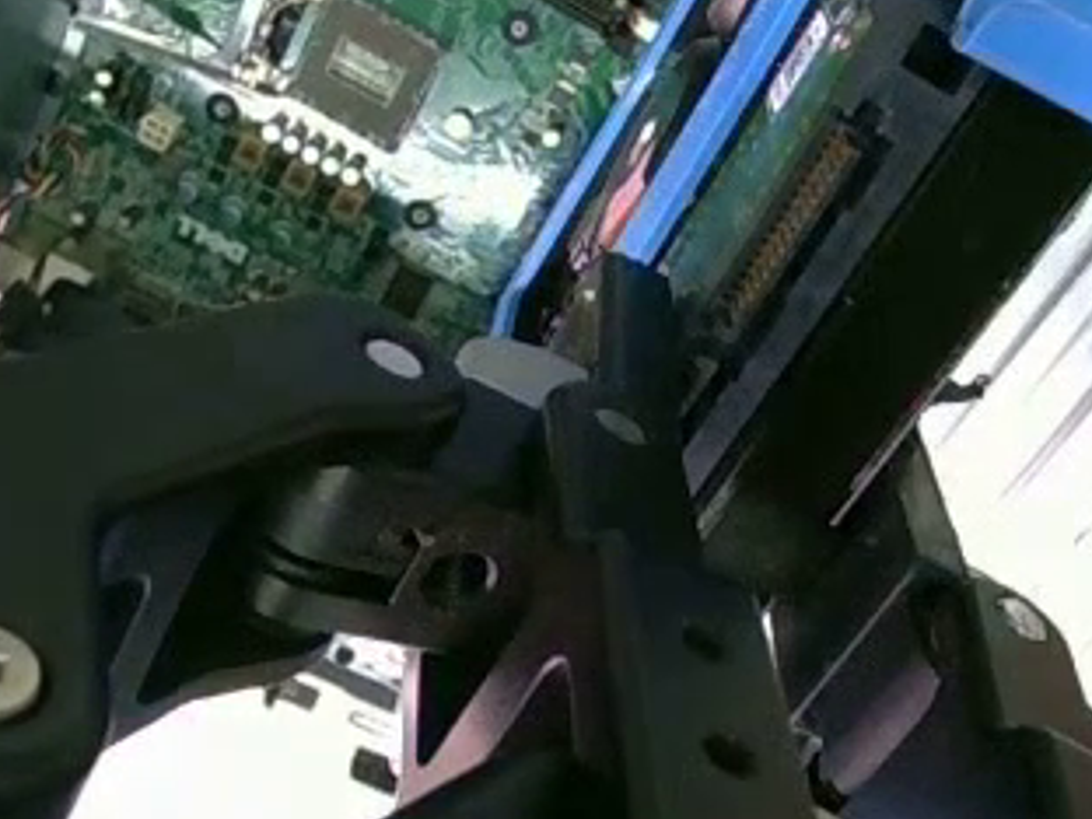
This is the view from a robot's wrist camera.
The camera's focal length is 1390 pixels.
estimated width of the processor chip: 4.2 centimeters
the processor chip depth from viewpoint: 45.7 centimeters
